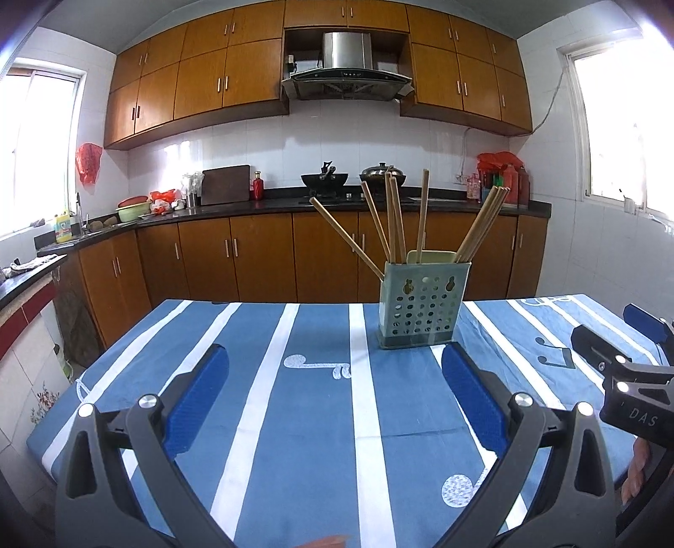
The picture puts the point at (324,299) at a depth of five feet.
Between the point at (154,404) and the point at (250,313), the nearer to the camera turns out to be the point at (154,404).
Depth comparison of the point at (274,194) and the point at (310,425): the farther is the point at (274,194).
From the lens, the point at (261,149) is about six feet away.
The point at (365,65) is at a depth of four feet.
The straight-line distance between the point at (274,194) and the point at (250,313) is five feet.
